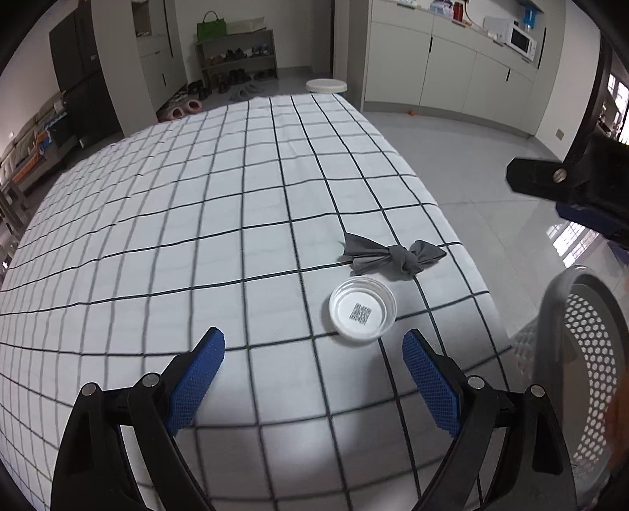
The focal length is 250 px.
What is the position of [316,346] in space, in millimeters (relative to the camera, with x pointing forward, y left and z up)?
(134, -1, -52)

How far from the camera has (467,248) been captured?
29.10 inches

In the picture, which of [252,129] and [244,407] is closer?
[244,407]

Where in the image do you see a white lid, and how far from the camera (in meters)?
(363, 309), 0.147 meters

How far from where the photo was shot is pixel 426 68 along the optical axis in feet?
3.651

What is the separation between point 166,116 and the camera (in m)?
1.482

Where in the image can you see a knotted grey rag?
(394, 256)

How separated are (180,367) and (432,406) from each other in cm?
9.5

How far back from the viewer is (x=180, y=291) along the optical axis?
0.155 metres

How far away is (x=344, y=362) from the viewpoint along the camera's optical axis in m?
0.128

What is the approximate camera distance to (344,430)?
0.105 m

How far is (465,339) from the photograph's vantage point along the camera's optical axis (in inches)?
5.14

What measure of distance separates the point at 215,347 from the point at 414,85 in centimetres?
176.8

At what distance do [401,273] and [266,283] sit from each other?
0.303 feet

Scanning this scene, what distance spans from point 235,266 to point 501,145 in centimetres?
206.3

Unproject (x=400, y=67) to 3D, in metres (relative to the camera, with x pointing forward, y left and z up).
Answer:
(1.117, -0.531, 1.172)

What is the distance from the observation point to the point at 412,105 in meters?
1.363

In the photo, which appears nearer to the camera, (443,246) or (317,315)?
(317,315)

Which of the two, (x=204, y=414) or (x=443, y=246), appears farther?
(x=443, y=246)
